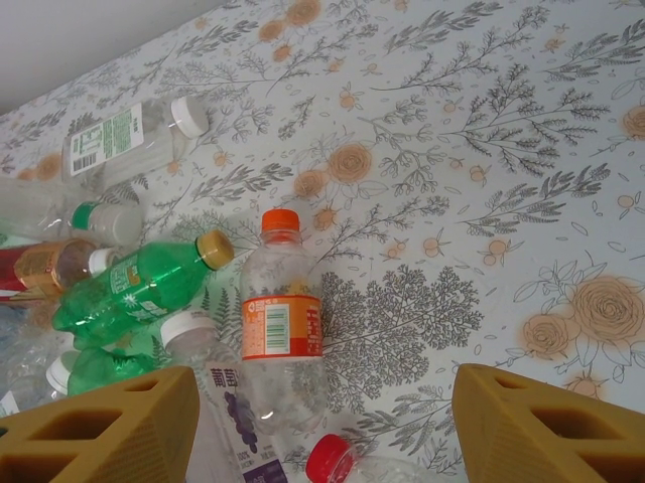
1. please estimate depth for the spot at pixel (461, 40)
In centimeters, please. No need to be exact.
about 36 cm
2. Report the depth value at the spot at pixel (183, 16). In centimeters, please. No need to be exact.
about 53 cm
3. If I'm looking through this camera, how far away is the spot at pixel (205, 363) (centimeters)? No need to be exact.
about 27 cm
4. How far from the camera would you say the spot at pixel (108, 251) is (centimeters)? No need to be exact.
about 37 cm
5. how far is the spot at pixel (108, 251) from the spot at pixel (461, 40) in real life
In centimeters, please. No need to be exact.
about 38 cm
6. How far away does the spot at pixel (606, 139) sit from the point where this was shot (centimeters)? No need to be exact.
about 29 cm
